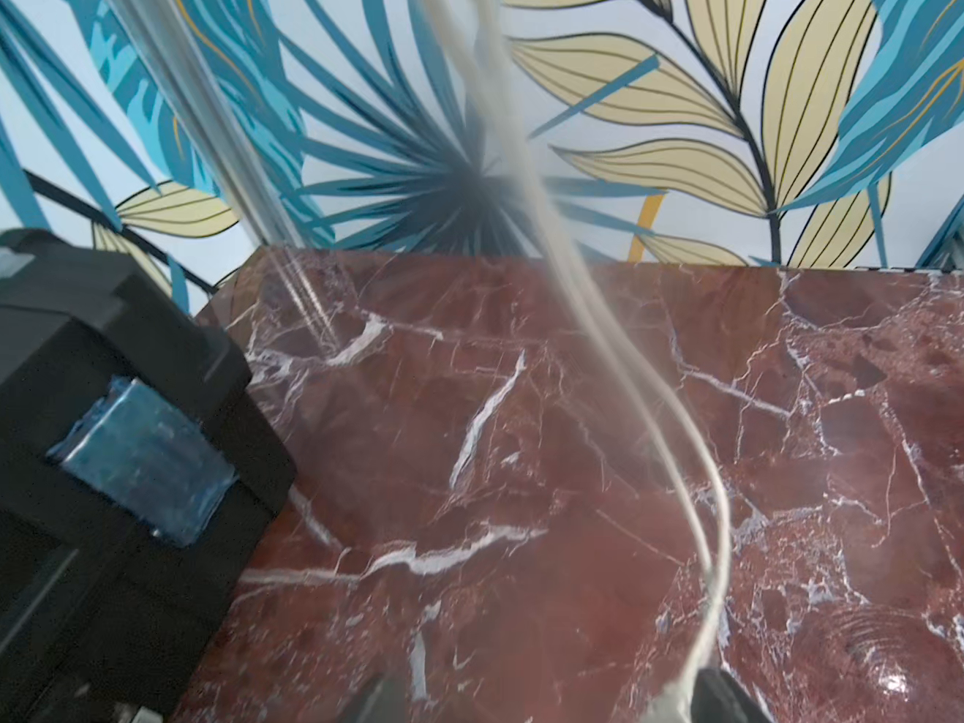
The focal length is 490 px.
Compared with the jaws, is the black toolbox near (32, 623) on the left or the right?
Answer: Left
What distance along the pointing axis separates the jaws from the black toolbox, in metres?
Answer: 0.074 m
